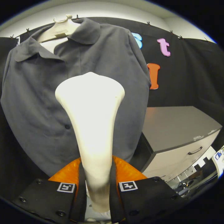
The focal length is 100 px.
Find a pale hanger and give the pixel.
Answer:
(57, 29)

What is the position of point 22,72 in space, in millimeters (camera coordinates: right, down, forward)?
(-240, -130, 166)

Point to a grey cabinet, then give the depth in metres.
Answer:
[175,134], 0.333 metres

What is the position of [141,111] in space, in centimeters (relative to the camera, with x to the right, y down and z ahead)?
(8.9, -0.3, 29.1)

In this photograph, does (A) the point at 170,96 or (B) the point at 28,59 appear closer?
(B) the point at 28,59

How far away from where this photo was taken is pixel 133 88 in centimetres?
26.7

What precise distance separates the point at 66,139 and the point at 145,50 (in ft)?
3.773

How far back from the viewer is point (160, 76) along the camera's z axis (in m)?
0.990

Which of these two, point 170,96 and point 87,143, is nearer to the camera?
point 87,143

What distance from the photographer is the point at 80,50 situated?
0.196 m

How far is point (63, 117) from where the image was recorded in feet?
0.769

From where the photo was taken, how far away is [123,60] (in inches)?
9.30

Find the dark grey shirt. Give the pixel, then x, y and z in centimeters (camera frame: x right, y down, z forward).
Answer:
(35, 102), at (-19.9, -3.0, 20.8)

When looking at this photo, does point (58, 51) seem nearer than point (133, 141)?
Yes

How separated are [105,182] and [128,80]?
0.849 ft

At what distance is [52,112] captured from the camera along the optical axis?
227mm

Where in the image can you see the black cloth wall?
(194,78)

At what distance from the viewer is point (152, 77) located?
996 millimetres

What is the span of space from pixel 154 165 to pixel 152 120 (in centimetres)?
23.0

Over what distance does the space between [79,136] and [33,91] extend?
210mm

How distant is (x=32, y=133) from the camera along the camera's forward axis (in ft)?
0.758
